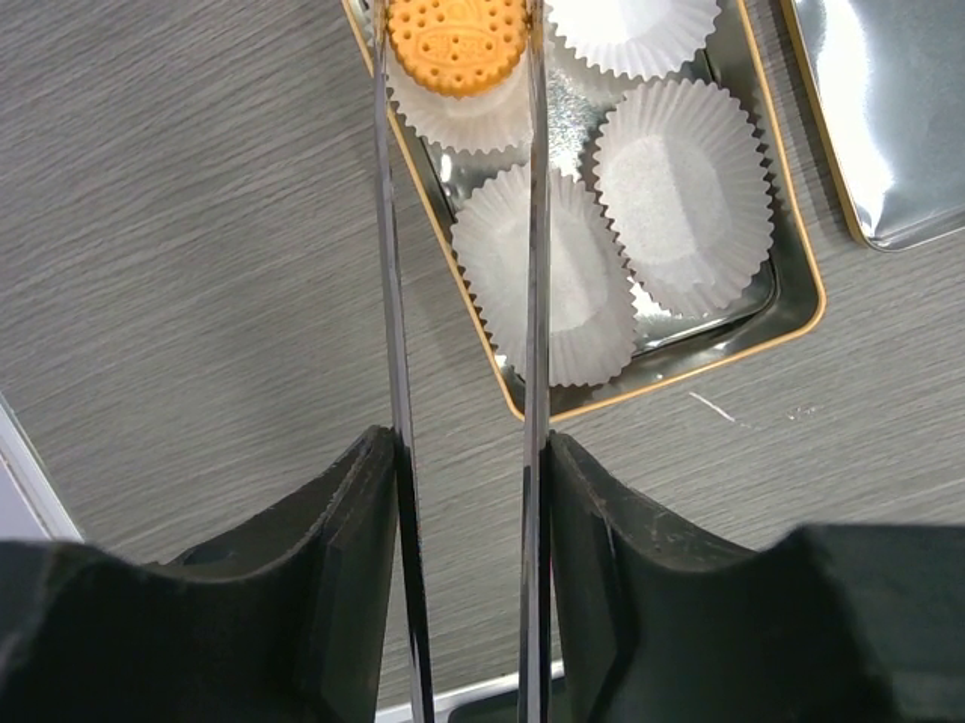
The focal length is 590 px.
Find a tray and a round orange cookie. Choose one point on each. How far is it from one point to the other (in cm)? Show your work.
Tray: pixel (781, 305), depth ≈ 22.4 cm
Round orange cookie: pixel (457, 45), depth ≈ 21.5 cm
Offset across the image ≈ 15.5 cm
Depth offset = 22.4 - 21.5 = 0.9 cm
Total distance = sqrt(offset across the image^2 + depth offset^2) = sqrt(15.5^2 + 0.9^2) = 15.5 cm
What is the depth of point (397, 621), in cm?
30.2
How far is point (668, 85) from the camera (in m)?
0.211
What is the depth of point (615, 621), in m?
0.073
